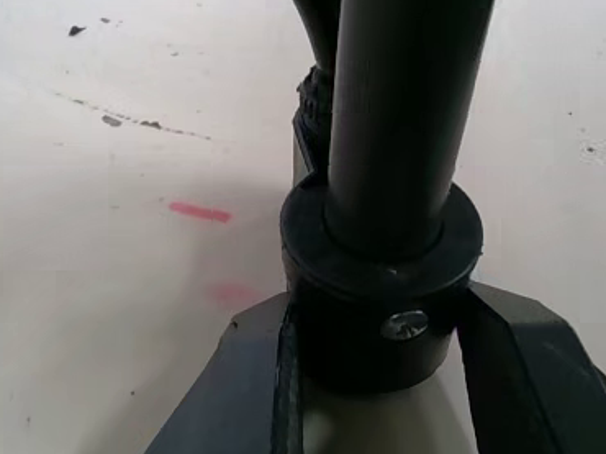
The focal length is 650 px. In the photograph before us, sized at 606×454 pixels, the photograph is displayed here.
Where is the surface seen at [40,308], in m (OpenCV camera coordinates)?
(-0.043, 0.013, 0.106)

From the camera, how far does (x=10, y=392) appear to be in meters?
0.096

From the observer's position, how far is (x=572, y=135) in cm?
15.3

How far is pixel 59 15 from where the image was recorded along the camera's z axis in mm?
161

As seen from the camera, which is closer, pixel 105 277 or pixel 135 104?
pixel 105 277

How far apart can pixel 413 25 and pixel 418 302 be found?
0.111 ft

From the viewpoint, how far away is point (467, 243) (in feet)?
0.276

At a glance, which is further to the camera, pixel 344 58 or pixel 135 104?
pixel 135 104

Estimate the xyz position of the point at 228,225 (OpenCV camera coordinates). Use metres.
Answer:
(-0.014, 0.000, 0.122)

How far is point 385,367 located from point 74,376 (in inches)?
1.86

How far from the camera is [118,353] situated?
10.2 cm

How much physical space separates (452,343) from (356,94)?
0.179 ft

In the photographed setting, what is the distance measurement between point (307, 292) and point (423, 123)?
2.8 cm

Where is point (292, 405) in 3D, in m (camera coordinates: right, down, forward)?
(-0.001, 0.020, 0.074)

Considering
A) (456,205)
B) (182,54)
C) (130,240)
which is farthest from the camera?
(182,54)

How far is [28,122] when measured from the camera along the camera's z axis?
136 millimetres

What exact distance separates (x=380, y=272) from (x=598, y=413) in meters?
0.029

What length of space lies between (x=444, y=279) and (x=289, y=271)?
21mm

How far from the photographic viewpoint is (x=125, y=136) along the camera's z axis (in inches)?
5.35

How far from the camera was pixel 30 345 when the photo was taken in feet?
0.333

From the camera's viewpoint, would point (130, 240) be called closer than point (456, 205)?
No

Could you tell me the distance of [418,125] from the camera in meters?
0.068

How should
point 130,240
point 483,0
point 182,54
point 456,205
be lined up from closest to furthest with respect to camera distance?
point 483,0
point 456,205
point 130,240
point 182,54
